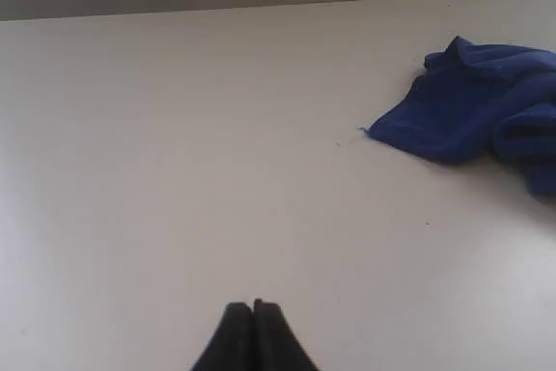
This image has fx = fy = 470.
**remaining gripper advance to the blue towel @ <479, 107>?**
0.305m from the fingertips.

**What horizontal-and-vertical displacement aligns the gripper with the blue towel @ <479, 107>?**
Shift it 0.194m right and 0.011m up.

